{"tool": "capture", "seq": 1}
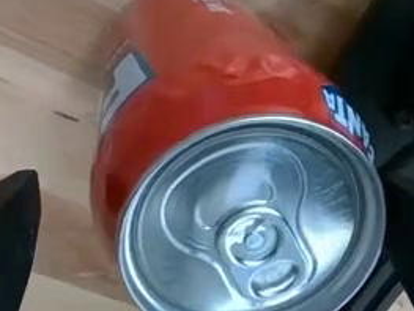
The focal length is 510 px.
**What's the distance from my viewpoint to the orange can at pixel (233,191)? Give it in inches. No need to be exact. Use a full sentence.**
Along the camera's viewing axis, the orange can at pixel (233,191) is 4in out.

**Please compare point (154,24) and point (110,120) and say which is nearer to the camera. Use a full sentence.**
Looking at point (154,24) and point (110,120), the camera sits closer to point (110,120).

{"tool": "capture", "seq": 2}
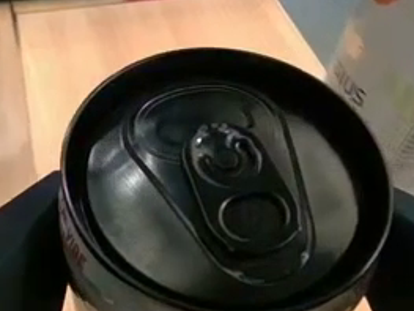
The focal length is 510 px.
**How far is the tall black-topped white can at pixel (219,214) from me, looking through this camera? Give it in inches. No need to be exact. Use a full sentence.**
The camera's distance to the tall black-topped white can at pixel (219,214) comes out to 3in.

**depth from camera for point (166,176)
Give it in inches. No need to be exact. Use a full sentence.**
Relative to the camera, point (166,176) sits at a depth of 3in.

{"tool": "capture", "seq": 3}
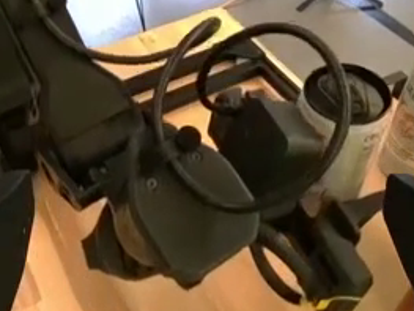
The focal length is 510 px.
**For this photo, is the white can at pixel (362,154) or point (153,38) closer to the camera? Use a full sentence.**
Of the two, the white can at pixel (362,154) and point (153,38), the one nearest the camera is the white can at pixel (362,154).

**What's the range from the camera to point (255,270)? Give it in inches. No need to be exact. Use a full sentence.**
From the look of it, point (255,270) is 23in from the camera.

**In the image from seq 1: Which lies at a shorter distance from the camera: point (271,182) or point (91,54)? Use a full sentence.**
Between point (271,182) and point (91,54), the one that comes first in depth is point (271,182).

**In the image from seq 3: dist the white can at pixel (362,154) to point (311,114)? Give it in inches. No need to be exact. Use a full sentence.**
The segment joining the white can at pixel (362,154) and point (311,114) has a length of 2in.

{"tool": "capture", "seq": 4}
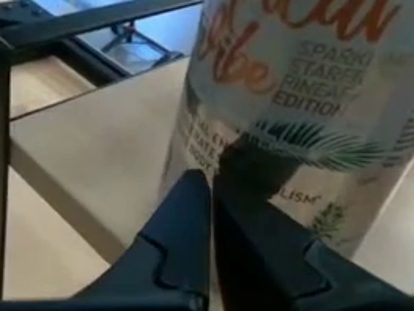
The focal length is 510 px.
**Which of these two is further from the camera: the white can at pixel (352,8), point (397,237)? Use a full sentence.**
Between the white can at pixel (352,8) and point (397,237), the greater distance from the camera belongs to point (397,237).

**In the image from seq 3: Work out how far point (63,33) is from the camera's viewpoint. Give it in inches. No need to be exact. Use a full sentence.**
Point (63,33) lies at roughly 12in from the camera.

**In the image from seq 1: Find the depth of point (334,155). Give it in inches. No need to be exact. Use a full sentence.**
The depth of point (334,155) is 4in.

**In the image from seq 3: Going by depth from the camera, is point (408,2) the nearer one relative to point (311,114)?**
Nope

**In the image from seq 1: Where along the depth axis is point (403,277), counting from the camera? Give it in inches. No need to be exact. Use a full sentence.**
The camera sees point (403,277) at a depth of 4in.

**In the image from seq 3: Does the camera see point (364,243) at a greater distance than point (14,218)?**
Yep

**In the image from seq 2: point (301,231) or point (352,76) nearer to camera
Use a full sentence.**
Looking at point (301,231) and point (352,76), what sits nearer the lens is point (301,231).

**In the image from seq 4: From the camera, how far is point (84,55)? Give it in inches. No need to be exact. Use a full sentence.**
In camera coordinates, point (84,55) has a depth of 18in.

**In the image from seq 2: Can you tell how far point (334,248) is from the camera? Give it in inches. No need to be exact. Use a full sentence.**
Along the camera's viewing axis, point (334,248) is 3in out.

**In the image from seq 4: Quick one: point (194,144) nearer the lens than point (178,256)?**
Nope

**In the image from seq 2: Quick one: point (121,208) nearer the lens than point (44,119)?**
Yep

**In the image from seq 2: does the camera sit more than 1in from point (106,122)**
Yep

